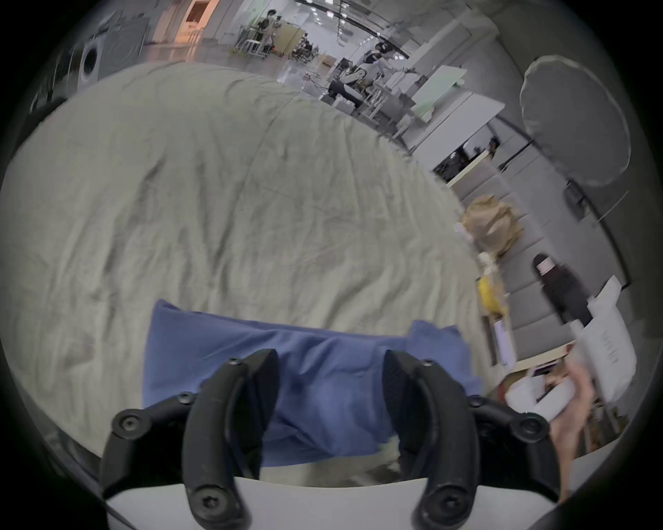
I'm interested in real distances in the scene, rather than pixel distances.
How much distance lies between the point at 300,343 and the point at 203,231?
16.1cm

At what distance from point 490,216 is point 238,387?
980 mm

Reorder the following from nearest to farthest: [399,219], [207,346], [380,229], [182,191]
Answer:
[207,346], [182,191], [380,229], [399,219]

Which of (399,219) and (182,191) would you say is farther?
(399,219)

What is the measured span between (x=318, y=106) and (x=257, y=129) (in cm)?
46.1

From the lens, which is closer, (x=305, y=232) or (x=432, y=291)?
(x=305, y=232)

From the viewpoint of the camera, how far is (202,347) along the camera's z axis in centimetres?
14.0

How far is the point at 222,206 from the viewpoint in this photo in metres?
0.215

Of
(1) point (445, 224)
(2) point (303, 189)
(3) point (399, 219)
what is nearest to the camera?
(2) point (303, 189)

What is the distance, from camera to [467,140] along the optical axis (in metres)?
1.842

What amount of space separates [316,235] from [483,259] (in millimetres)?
748

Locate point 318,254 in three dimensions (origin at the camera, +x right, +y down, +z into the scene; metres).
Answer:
(-0.017, -0.015, 0.261)

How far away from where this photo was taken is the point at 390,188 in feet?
1.649

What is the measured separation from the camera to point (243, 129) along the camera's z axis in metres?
0.308

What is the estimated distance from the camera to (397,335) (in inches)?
10.50

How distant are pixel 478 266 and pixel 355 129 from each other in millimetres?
744

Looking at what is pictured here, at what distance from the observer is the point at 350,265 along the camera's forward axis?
283 millimetres

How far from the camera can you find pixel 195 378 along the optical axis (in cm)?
12.4

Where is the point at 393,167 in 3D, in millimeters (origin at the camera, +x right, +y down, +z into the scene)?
(218, -348, 623)

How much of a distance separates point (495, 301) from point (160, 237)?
32.09 inches

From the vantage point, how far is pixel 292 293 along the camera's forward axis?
0.215 metres

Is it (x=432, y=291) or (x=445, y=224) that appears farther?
(x=445, y=224)

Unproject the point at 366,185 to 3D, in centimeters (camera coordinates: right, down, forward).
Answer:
(8.2, -18.8, 43.3)
